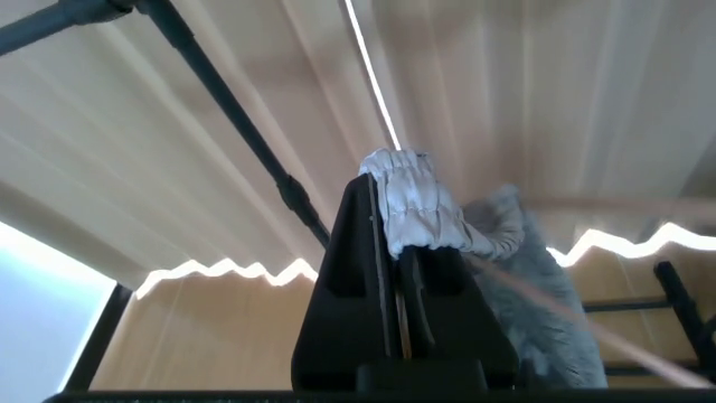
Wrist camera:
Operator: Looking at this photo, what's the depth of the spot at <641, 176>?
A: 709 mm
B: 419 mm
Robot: A
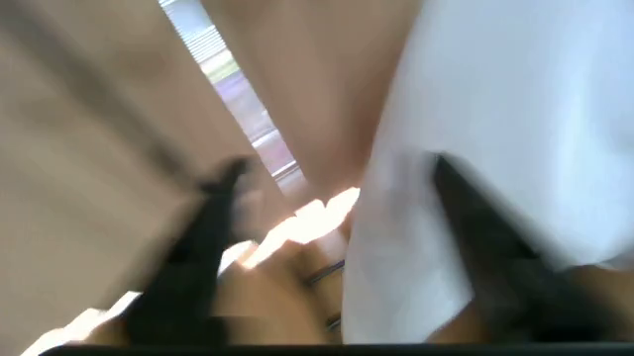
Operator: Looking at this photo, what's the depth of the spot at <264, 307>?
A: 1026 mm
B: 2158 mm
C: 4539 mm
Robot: A
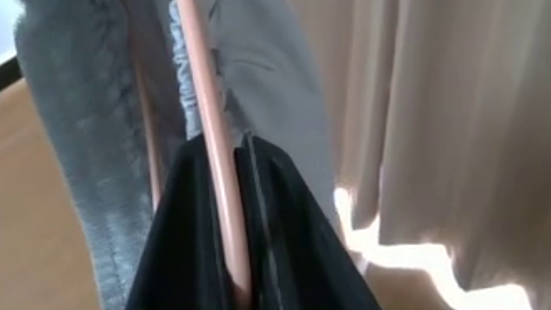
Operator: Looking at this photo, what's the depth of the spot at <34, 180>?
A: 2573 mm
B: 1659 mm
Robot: B
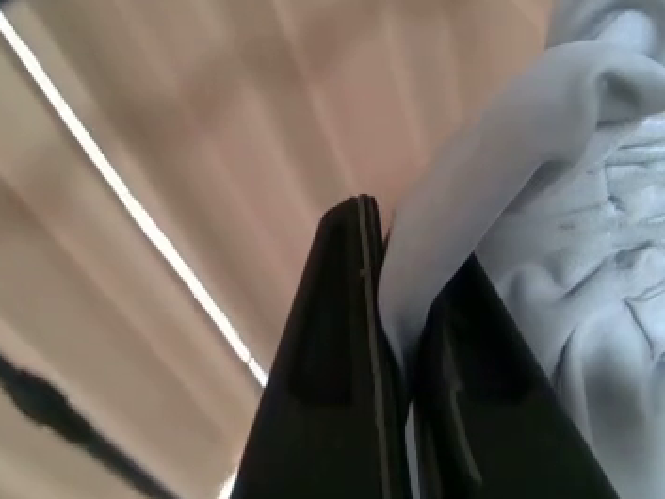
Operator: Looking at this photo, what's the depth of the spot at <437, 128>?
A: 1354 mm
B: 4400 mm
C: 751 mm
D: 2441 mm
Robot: C
